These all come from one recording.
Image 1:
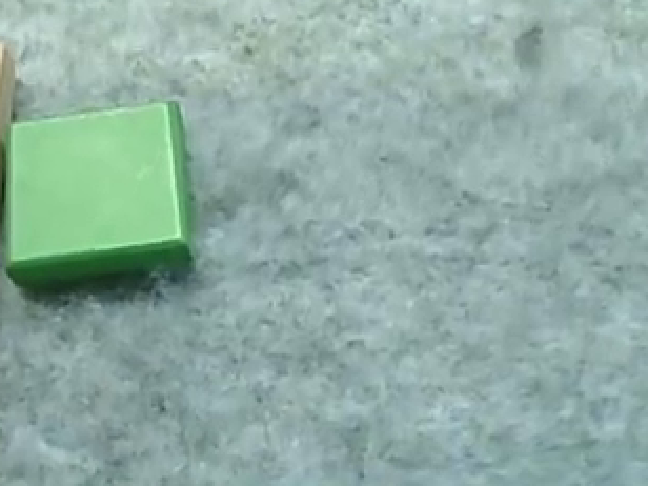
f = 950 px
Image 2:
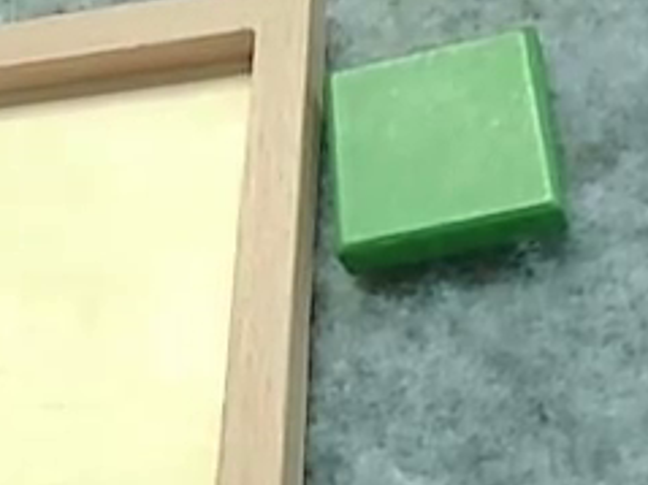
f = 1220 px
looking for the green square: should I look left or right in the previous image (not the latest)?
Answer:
Left
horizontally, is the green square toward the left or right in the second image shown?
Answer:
Right
